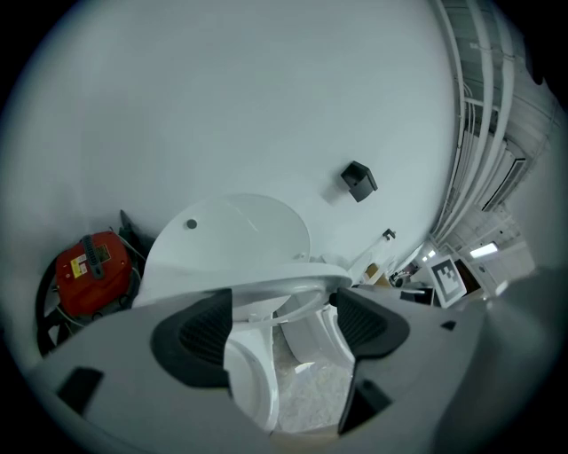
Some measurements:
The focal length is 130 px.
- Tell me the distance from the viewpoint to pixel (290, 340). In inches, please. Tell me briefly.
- The camera is 31.4 inches from pixel (290, 340).
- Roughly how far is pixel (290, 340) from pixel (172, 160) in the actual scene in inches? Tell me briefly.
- It's about 47.8 inches.
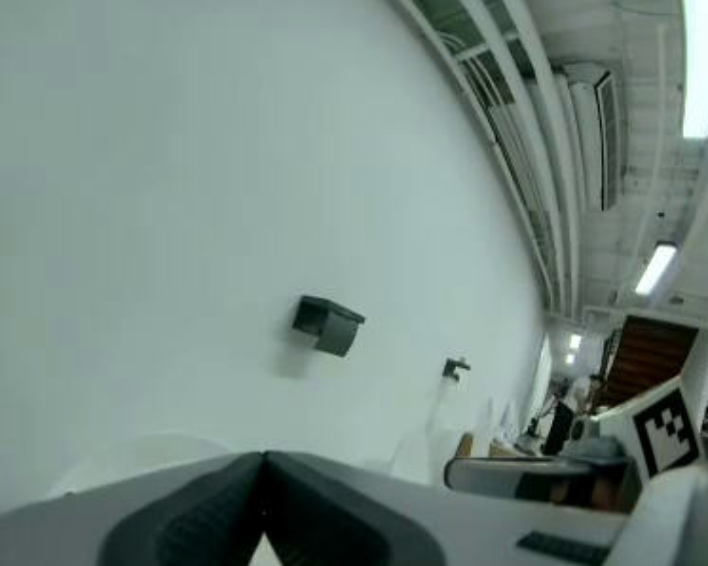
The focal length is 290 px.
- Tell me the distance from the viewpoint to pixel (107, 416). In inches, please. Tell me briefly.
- The camera is 15.8 inches from pixel (107, 416).
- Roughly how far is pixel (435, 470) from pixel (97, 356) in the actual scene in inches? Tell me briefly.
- It's about 74.8 inches.
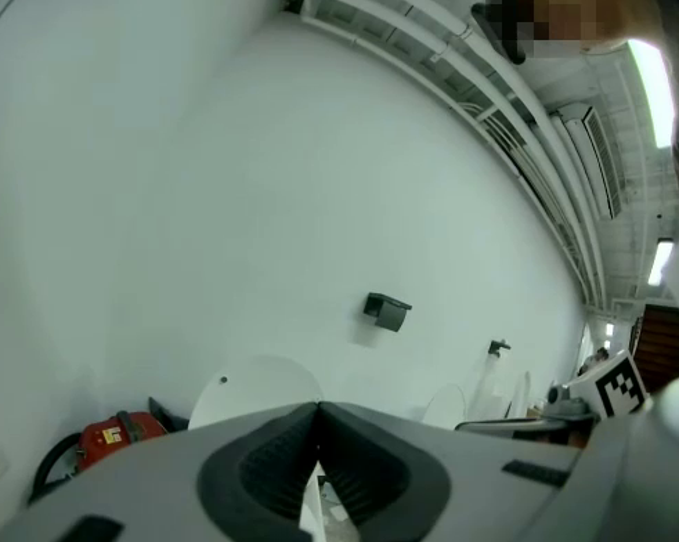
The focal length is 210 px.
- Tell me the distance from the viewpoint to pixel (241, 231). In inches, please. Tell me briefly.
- The camera is 29.3 inches from pixel (241, 231).
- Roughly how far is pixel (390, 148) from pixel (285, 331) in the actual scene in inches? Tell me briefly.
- It's about 40.7 inches.
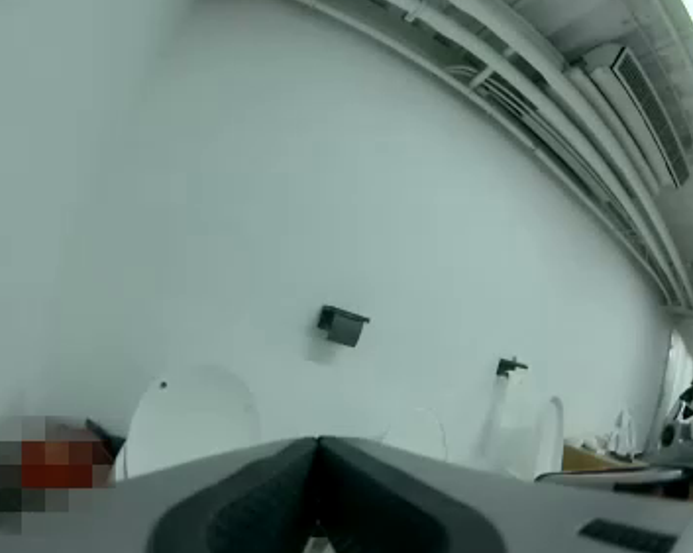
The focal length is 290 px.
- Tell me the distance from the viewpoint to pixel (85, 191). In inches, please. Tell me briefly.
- The camera is 33.5 inches from pixel (85, 191).
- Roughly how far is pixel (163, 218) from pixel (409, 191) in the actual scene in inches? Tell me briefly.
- It's about 43.1 inches.
